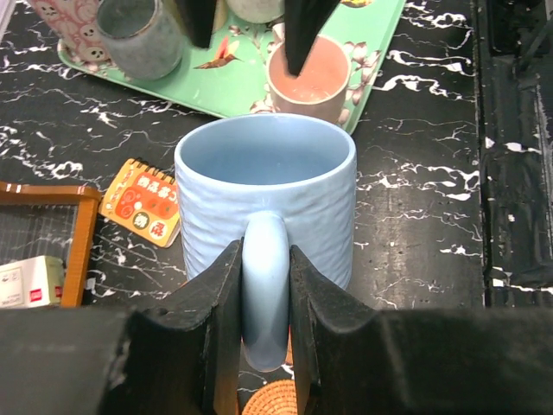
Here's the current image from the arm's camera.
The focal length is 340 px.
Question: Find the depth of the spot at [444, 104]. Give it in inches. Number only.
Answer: 16.7

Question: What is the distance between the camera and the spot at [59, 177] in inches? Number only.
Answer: 17.6

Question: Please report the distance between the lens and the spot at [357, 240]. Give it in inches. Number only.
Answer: 15.3

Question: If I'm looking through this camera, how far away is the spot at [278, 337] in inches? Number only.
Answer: 4.7

